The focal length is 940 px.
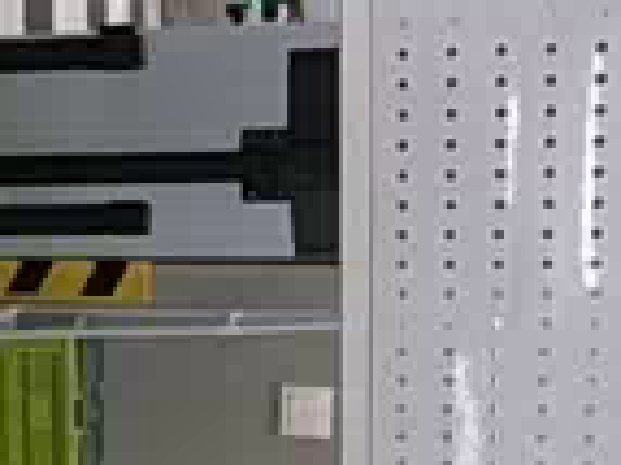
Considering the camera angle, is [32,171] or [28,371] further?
[28,371]

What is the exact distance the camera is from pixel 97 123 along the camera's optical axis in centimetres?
223.6

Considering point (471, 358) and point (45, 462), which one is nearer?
point (471, 358)

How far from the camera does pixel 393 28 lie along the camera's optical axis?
51.4 cm

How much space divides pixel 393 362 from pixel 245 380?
1735 mm

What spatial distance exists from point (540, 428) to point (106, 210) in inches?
51.01

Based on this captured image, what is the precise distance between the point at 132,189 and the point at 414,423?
179.6 cm

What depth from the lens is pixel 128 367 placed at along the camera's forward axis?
89.39 inches

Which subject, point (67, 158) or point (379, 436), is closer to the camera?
point (379, 436)

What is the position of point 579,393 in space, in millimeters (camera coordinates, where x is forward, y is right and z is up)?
(544, 145, -88)

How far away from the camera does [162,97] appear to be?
2.222 metres

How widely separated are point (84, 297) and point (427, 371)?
68.43 inches

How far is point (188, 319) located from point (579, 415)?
177.6cm

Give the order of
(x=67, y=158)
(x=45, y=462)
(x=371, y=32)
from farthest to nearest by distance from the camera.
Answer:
(x=45, y=462), (x=67, y=158), (x=371, y=32)

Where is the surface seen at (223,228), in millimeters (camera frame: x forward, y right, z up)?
(2230, -212, 11)

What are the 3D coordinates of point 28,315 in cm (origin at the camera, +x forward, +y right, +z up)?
(218.4, -67.7, -19.8)

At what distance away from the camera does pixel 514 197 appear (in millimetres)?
531

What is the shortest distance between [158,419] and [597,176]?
1886 mm

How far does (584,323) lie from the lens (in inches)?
21.30

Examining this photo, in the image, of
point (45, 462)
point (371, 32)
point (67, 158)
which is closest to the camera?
point (371, 32)

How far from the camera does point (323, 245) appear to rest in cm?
155.2

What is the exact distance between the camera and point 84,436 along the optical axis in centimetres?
199.3

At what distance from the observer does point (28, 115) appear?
2.246 metres
